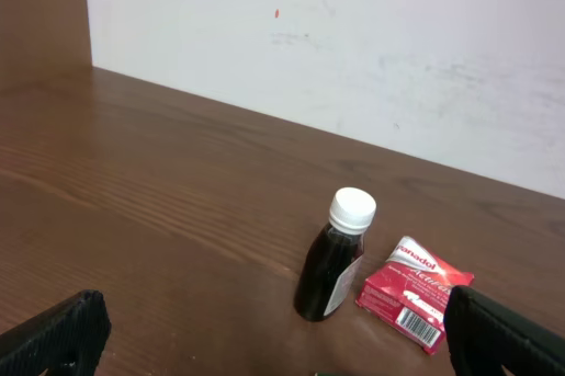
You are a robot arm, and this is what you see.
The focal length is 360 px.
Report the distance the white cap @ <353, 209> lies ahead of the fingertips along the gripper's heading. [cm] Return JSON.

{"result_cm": 14}

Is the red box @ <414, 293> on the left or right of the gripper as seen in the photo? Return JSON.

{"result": "right"}

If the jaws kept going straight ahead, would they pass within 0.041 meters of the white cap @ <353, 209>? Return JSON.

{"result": false}

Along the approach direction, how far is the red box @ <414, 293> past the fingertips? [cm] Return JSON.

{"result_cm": 15}

